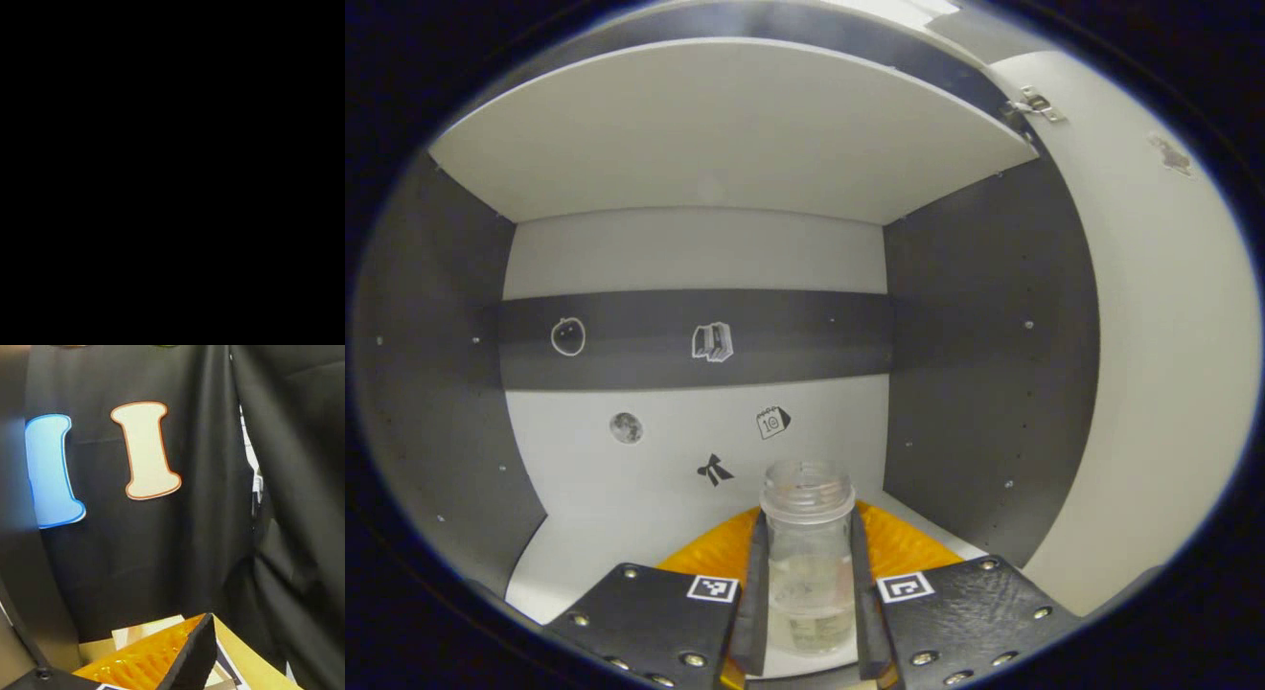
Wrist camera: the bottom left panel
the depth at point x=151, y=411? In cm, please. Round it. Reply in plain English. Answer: Its depth is about 90 cm.
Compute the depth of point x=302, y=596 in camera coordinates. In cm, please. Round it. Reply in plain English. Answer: The depth is 84 cm.
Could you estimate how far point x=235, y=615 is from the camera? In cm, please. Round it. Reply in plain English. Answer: 103 cm, roughly.
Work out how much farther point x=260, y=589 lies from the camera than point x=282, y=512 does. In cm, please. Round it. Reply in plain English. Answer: Depth difference is 16 cm.
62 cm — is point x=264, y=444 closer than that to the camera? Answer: no
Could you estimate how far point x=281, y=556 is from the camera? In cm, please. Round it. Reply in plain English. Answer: It's roughly 90 cm from the lens.
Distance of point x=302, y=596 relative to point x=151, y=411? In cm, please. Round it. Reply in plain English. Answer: Straight line: 77 cm.
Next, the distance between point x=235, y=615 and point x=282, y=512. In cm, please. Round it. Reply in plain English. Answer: Roughly 46 cm.
